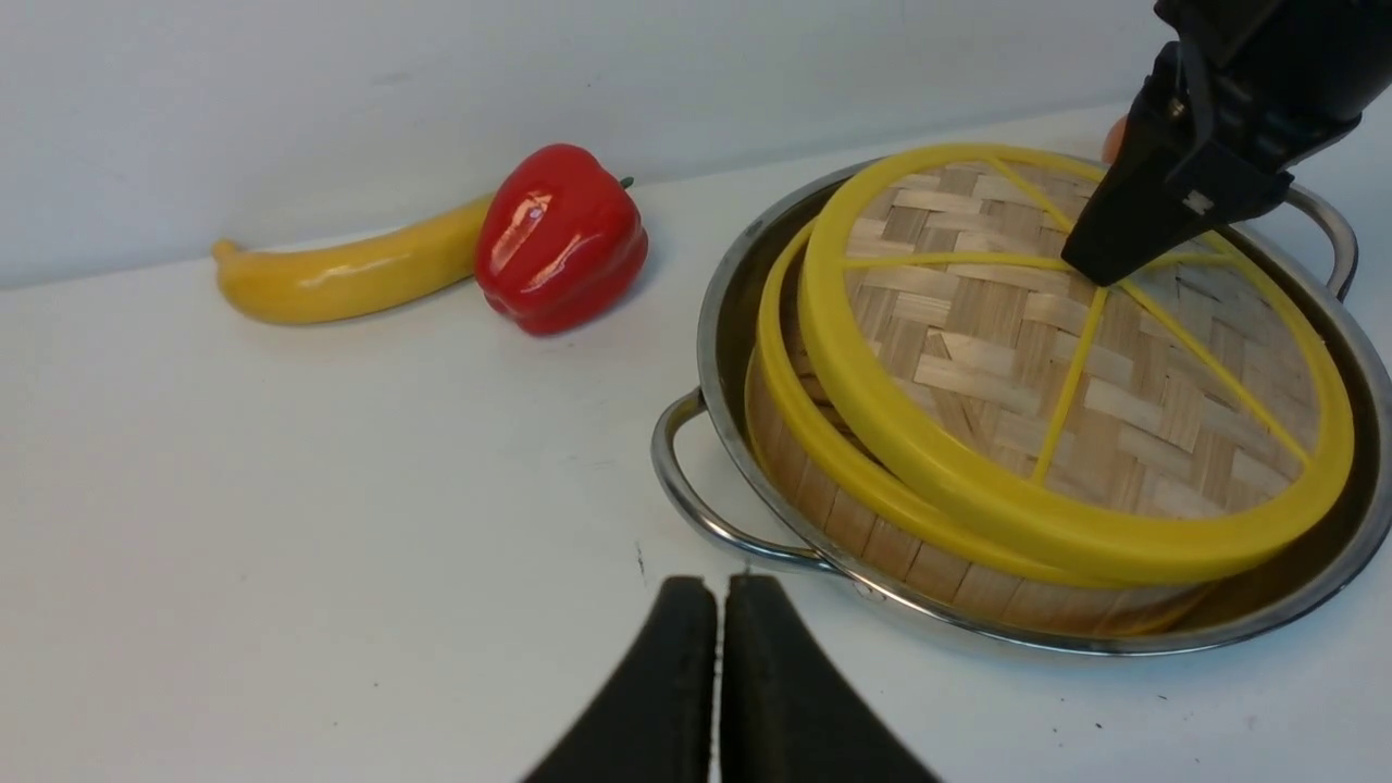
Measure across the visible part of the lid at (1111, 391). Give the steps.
True span ≈ 21.0 cm
Endpoints: (816, 225), (1324, 512)
Span in the image = √((1324 - 816)² + (512 - 225)²) = 583 px
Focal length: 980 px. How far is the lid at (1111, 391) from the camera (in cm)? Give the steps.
Depth = focal length × true span / span in the image = 980 × 21.0 / 583 = 35.3 cm
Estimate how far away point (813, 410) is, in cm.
36.2
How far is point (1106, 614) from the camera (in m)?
0.349
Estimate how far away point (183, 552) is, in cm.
42.2
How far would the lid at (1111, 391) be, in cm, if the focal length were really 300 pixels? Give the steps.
Depth = focal length × true span / span in the image = 300 × 21.0 / 583 = 10.8 cm
